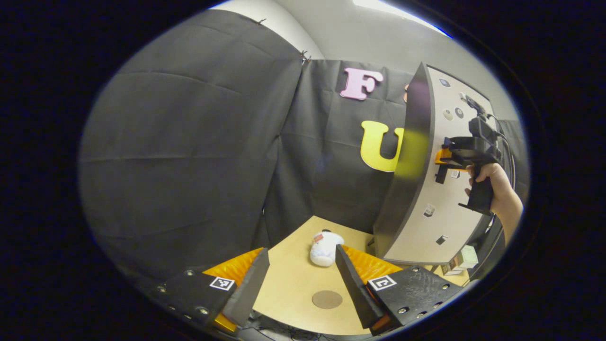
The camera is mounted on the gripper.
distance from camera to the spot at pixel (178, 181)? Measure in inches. 21.2 in.
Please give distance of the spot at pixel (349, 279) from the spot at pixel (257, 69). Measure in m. 1.071 m.
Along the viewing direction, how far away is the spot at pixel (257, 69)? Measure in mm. 690 mm.
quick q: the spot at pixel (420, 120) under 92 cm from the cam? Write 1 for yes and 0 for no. 1
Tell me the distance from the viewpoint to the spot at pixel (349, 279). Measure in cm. 8.6 cm.
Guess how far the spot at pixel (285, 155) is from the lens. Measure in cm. 103.7 cm.
